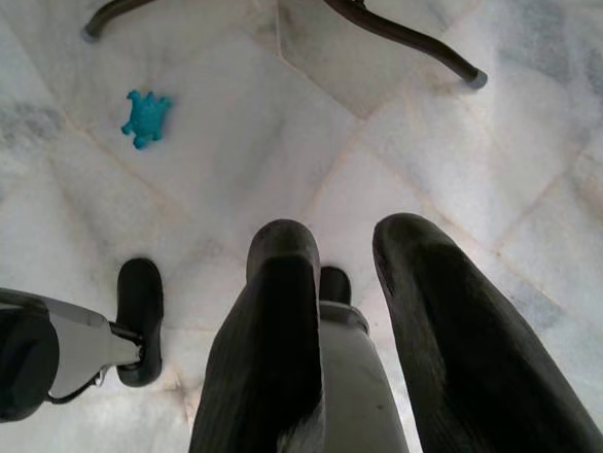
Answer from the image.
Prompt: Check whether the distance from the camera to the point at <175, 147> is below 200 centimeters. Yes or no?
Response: yes

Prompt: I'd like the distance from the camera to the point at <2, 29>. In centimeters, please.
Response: I'd estimate 67.3 centimeters.

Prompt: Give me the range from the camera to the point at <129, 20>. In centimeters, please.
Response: Roughly 65.8 centimeters from the viewpoint.

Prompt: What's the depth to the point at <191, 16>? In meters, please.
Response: Somewhere near 0.653 meters.

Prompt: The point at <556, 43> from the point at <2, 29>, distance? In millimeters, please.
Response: About 887 millimeters, straight-line.

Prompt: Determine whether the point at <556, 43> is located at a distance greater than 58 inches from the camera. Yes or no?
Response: no

